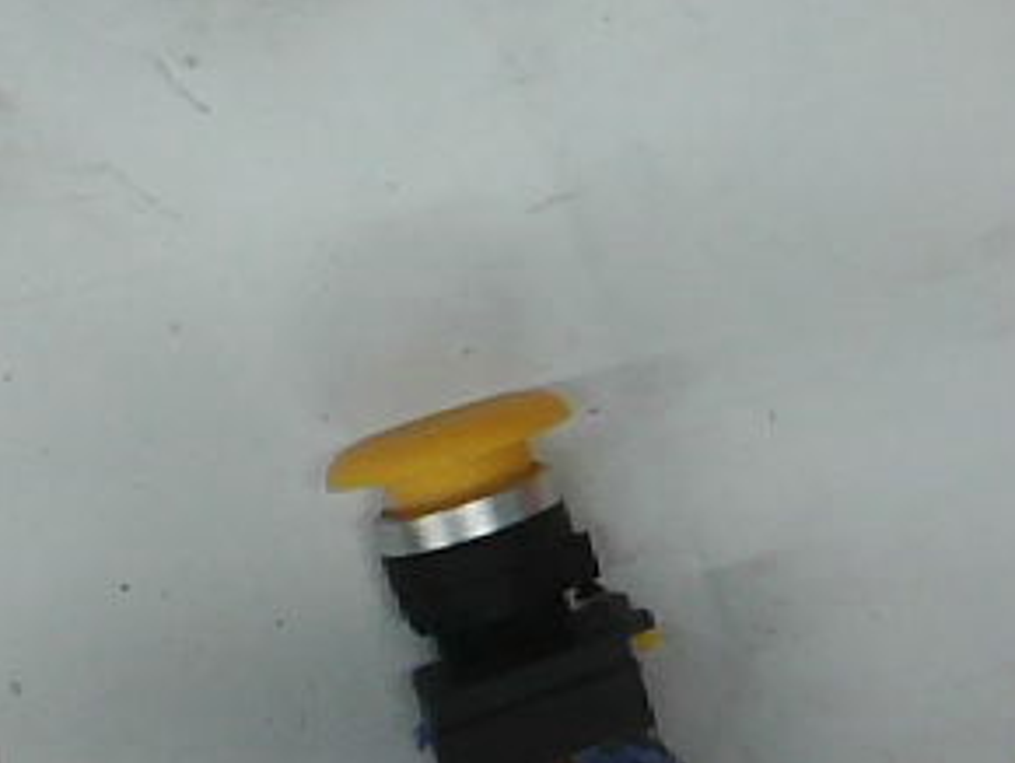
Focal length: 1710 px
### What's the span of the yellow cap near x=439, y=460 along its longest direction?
approx. 3.1cm

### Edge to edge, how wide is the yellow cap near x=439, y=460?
approx. 1.4cm

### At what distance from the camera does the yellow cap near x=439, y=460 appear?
approx. 24.5cm

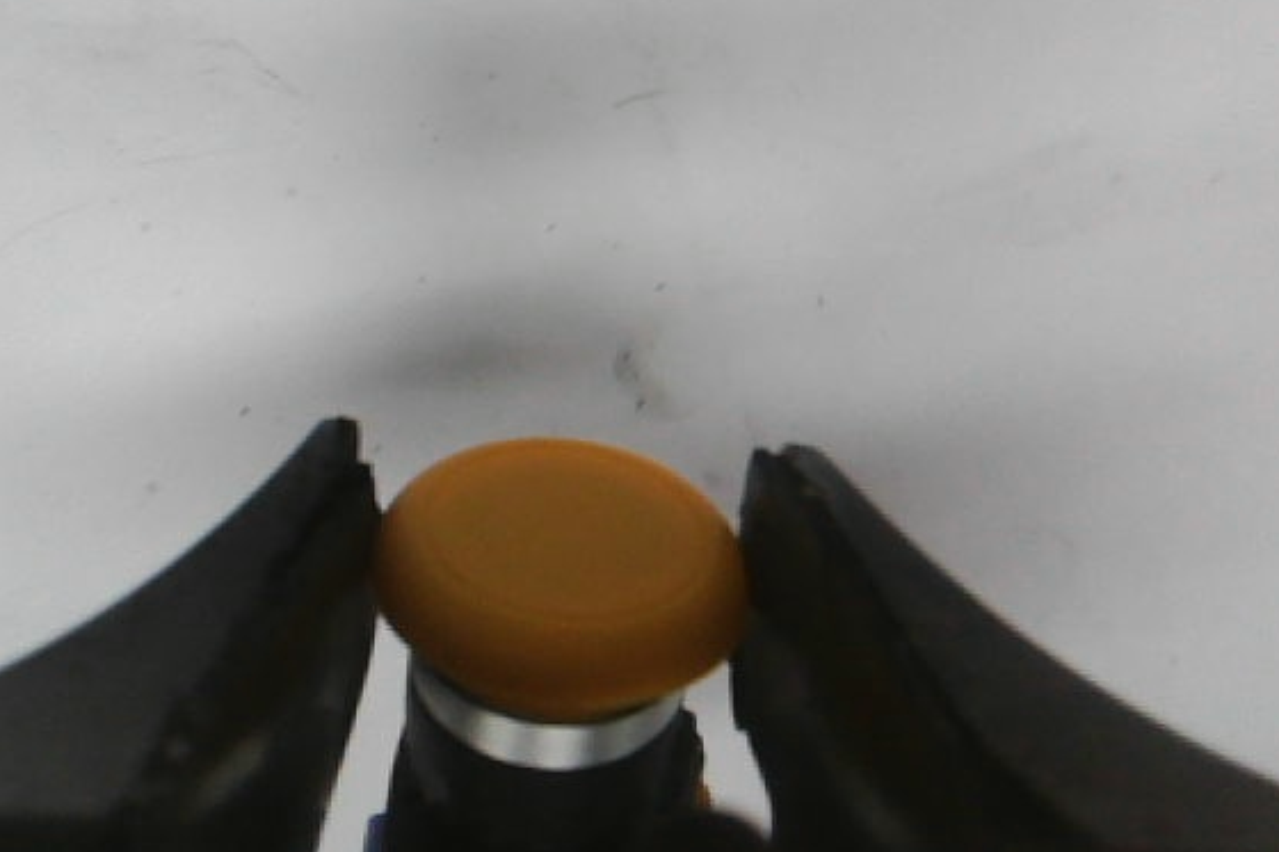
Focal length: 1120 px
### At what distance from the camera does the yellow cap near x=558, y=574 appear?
approx. 10.6cm

